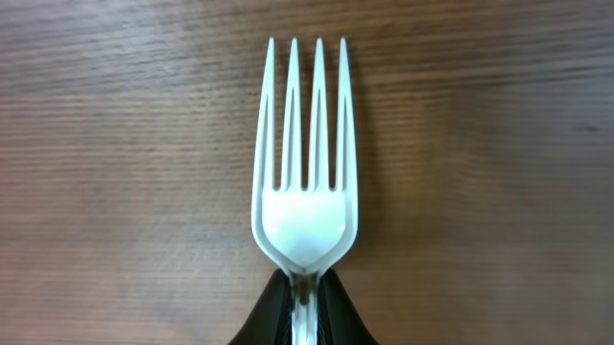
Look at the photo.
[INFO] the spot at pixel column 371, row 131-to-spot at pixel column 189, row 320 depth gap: 27 mm
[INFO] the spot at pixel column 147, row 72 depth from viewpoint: 86 mm
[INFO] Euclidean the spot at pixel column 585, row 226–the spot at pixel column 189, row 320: 136 mm
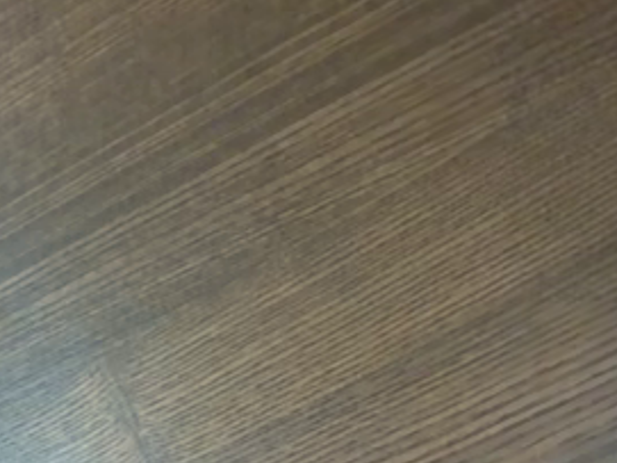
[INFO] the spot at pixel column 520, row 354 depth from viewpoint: 251 mm
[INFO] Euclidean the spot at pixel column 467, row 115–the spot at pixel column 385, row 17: 45 mm
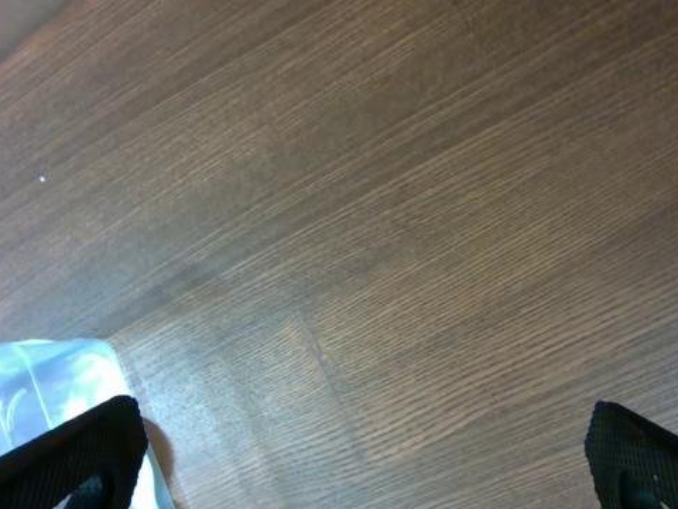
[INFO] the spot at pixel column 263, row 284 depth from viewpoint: 286 mm
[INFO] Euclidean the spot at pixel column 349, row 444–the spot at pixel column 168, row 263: 162 mm
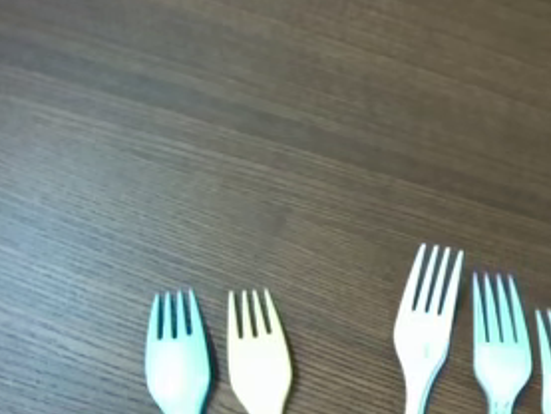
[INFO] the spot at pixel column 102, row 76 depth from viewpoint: 348 mm
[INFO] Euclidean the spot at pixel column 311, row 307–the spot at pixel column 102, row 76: 156 mm
